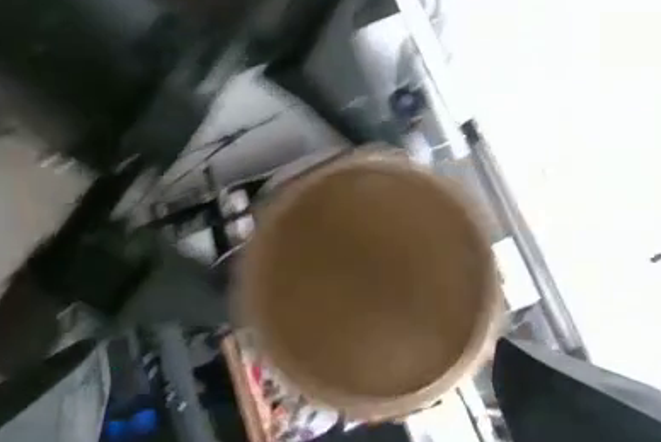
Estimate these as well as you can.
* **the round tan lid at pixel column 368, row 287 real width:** 2.3 inches
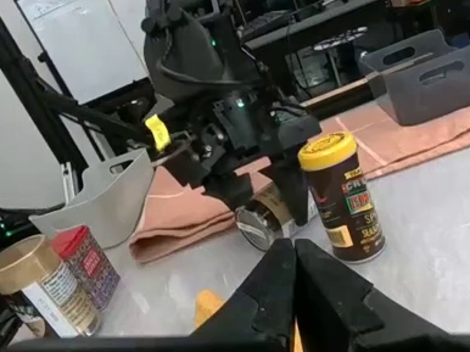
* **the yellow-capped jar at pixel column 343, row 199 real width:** 1.8 inches
